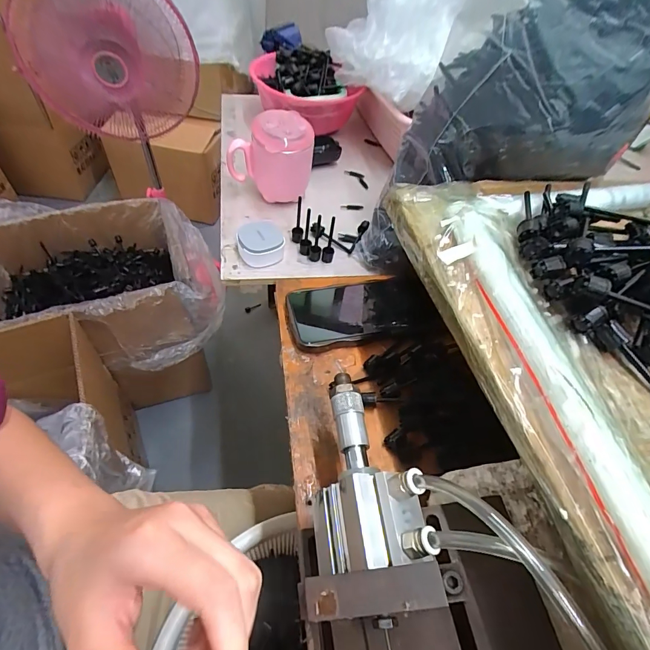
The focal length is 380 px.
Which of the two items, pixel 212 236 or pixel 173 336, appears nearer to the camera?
pixel 173 336

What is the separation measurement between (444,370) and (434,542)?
0.201 metres

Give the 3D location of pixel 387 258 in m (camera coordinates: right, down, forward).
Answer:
(0.074, -0.080, 0.467)

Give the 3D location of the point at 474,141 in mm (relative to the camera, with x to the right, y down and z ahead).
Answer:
(134, -165, 360)

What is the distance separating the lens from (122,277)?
89.3cm

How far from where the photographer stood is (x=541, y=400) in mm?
209

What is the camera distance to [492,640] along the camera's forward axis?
22.0 centimetres

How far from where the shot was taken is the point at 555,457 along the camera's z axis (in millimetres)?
193

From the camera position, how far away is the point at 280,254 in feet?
1.540

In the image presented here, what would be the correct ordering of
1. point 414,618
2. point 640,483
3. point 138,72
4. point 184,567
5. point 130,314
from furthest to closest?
point 138,72 > point 130,314 > point 414,618 > point 640,483 > point 184,567

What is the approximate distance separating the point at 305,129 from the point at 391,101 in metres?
0.155

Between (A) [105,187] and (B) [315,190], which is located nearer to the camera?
(B) [315,190]

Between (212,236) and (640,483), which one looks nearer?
(640,483)

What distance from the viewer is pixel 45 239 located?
0.921 m

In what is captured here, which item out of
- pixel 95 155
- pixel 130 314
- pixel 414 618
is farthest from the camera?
pixel 95 155

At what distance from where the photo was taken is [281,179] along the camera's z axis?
0.514 metres

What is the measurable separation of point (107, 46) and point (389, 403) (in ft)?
2.828

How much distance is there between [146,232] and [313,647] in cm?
99.0

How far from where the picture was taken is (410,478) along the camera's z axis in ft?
0.718

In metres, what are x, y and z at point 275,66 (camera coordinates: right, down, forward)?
(-0.084, -0.426, 0.649)

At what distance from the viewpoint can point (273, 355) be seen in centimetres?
124.2

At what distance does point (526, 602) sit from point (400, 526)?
9.5 centimetres

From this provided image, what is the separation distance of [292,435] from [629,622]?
24.0cm
